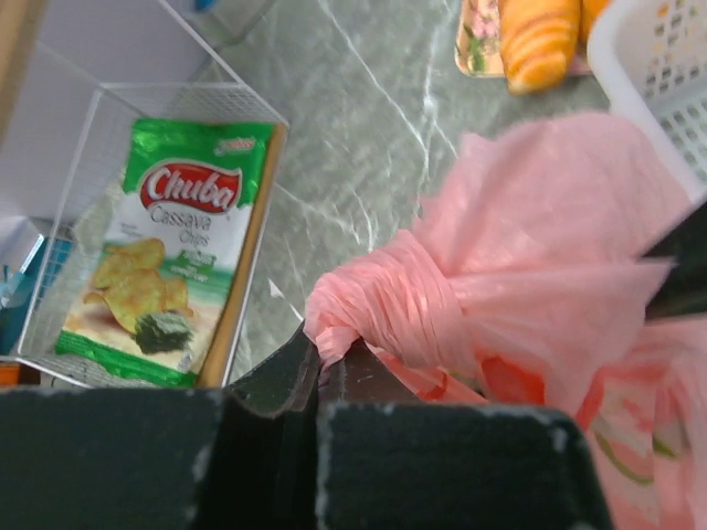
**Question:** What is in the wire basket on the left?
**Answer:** It is a green and white packet of Chuba cassava chips.

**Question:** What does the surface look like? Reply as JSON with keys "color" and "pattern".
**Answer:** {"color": "grey", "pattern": "marbled with white veins"}

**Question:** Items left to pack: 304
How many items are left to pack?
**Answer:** 304 items

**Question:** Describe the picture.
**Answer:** A dark gripper is at a pink plastic bag above a grey marbled surface, with a chips packet in a wire basket on the left and bread-like items and a white plastic basket at the top right.

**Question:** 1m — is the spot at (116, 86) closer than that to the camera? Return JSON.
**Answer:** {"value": true}

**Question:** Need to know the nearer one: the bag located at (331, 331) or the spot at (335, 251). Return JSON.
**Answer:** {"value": "bag located at (331, 331)"}

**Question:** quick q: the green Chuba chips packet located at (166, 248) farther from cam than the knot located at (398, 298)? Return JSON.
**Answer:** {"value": true}

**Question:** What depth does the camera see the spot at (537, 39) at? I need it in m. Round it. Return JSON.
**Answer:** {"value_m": 0.32}

